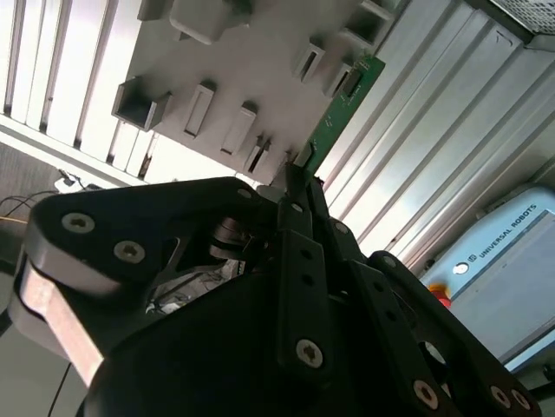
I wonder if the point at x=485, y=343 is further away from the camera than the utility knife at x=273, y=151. The camera can't see the utility knife from here.
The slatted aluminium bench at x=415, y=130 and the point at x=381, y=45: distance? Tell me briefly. Best guess: 96 mm.
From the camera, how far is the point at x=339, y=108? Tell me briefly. Approximately 158 mm.
